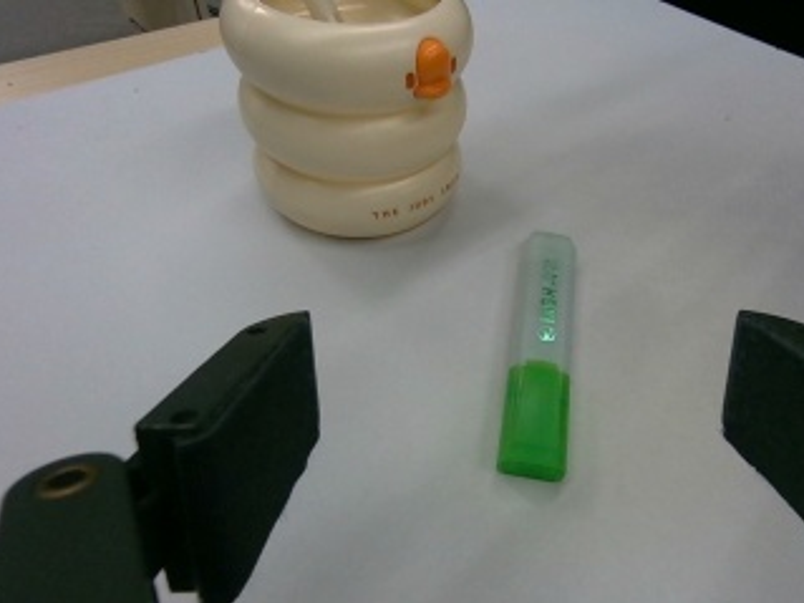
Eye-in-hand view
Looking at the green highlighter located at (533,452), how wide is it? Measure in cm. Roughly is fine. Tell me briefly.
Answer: The true width of the green highlighter located at (533,452) is 2 centimetres.
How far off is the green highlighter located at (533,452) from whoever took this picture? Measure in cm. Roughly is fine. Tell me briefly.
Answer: The green highlighter located at (533,452) appears at a camera distance of 19 centimetres.
